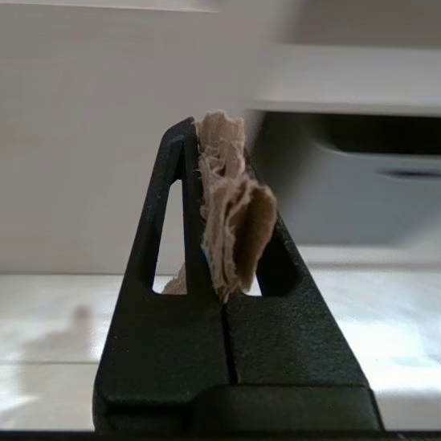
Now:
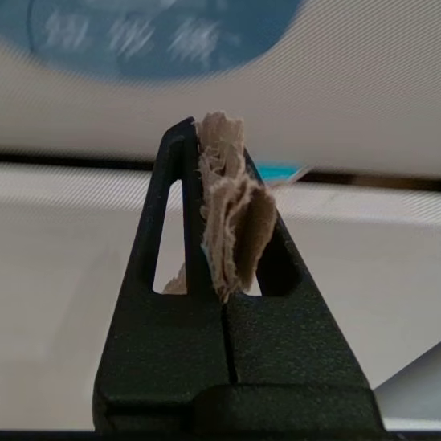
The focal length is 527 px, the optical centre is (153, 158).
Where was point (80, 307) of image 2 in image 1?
out of view
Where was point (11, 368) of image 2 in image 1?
out of view
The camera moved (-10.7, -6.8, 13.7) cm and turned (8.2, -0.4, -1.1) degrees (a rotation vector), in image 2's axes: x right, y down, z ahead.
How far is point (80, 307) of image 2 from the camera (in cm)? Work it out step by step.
Same point in image 1: out of view, so can't triangulate
Depth ≈ 27.3 cm
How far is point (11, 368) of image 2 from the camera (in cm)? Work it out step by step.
Same point in image 1: out of view, so can't triangulate
Depth ≈ 33.7 cm
